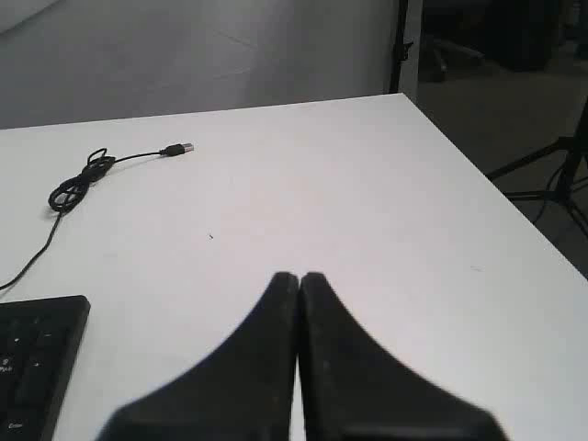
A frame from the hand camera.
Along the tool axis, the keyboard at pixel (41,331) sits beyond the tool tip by 16.2 centimeters.
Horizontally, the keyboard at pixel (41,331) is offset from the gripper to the left.
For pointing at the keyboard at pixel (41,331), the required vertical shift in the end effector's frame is down.
